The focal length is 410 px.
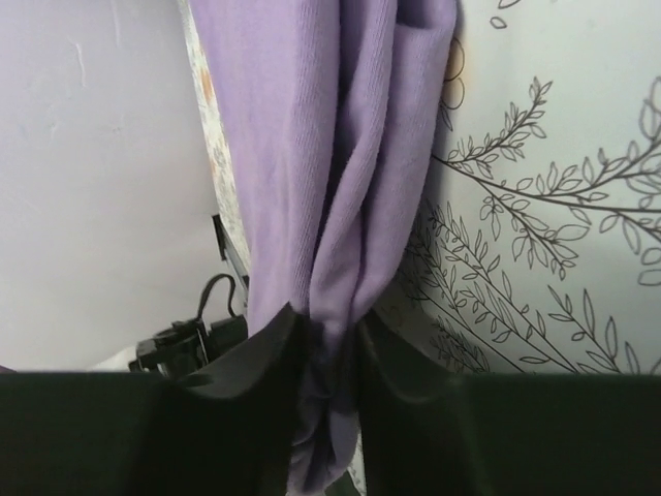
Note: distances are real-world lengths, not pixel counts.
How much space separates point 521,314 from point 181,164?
66.3 cm

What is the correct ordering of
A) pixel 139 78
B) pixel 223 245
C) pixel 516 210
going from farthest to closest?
pixel 223 245
pixel 139 78
pixel 516 210

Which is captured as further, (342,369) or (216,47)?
(216,47)

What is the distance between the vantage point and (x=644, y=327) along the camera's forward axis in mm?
69

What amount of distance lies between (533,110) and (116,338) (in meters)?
0.822

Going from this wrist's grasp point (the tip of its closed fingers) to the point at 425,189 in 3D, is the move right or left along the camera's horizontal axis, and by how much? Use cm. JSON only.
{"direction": "right", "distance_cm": 2.9}

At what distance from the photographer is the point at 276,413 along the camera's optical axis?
7.7cm

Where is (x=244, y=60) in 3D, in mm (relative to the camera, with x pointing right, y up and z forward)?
(-36, 79, 166)

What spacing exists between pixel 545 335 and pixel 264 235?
0.112 meters

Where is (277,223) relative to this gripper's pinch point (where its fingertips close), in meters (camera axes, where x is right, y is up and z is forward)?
(-0.019, 0.030, 0.004)

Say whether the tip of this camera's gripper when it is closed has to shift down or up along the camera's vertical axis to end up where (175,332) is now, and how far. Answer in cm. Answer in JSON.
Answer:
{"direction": "down", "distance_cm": 7.0}

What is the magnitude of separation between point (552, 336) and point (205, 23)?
0.244 meters

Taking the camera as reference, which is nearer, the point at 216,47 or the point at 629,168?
the point at 629,168

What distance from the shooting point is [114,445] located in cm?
3.0

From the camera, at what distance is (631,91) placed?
0.062 metres

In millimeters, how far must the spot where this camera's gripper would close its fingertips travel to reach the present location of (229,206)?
418

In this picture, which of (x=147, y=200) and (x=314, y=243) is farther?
(x=147, y=200)

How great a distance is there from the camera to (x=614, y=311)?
0.073 m

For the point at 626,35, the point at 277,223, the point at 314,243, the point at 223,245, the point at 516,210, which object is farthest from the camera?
the point at 223,245

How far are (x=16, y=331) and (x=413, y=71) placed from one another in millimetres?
808

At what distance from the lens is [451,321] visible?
123 millimetres

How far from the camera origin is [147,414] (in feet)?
0.106

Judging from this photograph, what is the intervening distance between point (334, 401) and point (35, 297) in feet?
2.362

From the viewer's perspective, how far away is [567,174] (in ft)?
0.247

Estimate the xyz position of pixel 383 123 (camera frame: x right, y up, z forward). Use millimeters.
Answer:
(12, 30, 95)

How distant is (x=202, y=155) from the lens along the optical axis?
2.217 ft

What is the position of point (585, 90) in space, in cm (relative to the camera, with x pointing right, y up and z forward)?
(4.3, 2.8, 6.8)
